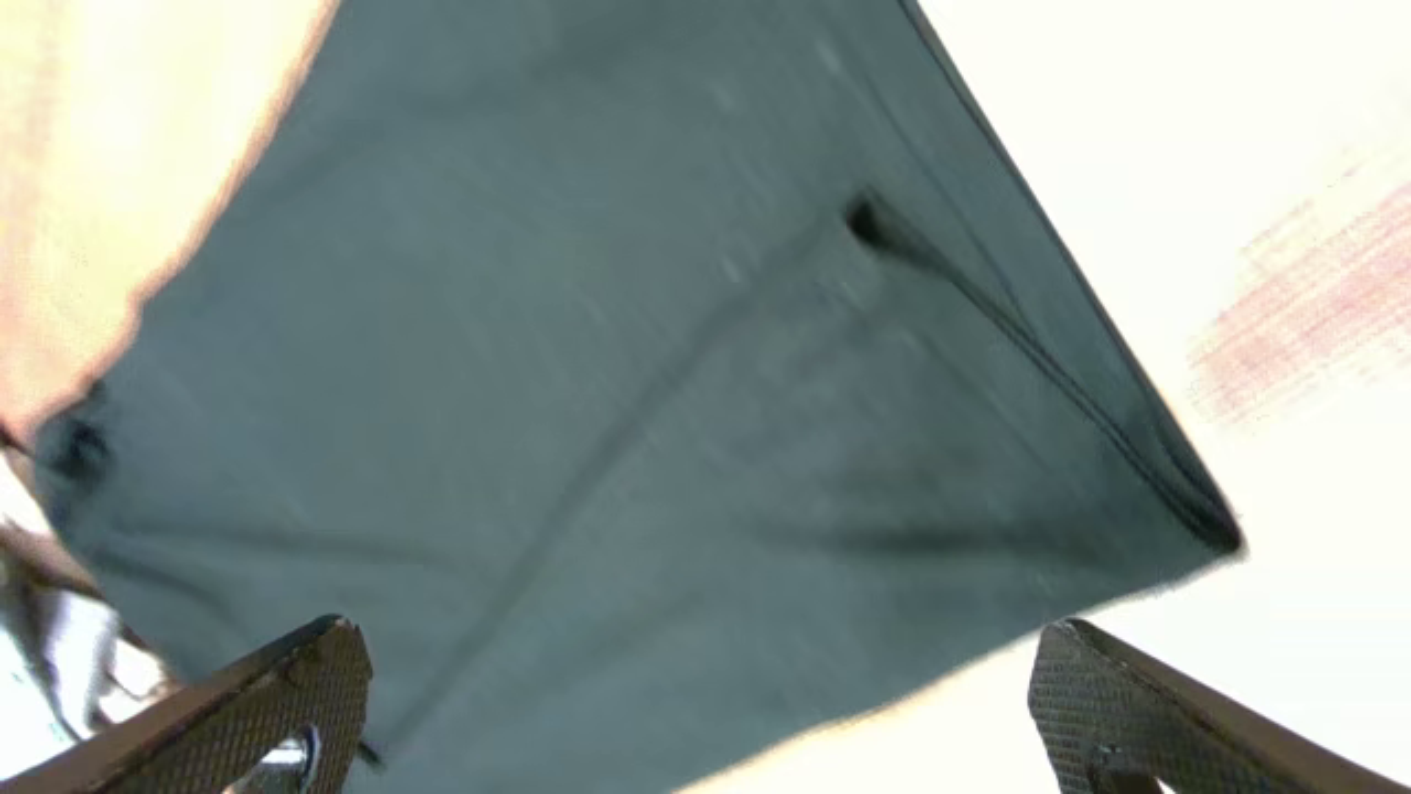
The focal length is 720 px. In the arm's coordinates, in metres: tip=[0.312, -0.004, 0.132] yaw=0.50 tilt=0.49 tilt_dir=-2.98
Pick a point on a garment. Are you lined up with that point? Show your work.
Garment: at (629, 389)
Where the gripper would land: (912, 397)
Error right in the image ~ -0.103 m
Error up in the image ~ -0.011 m
Image right, in the arm's axes = (cos(yaw), sin(yaw)) = (cos(0.50), sin(0.50)) = (0.878, 0.479)
Image up, in the arm's axes = (-sin(yaw), cos(yaw)) = (-0.479, 0.878)
Move = error right * image right + error up * image up = -0.103 * (0.878, 0.479) + (-0.011) * (-0.479, 0.878) = (-0.085, -0.059) m
Goal = tip + move = (0.312, -0.004) + (-0.085, -0.059) = (0.227, -0.063) m
Distance to move = sqrt((-0.085)**2 + (-0.059)**2) = 0.103 m
Lined up (within 0.02 m)? 0.103 >= 0.02, so no
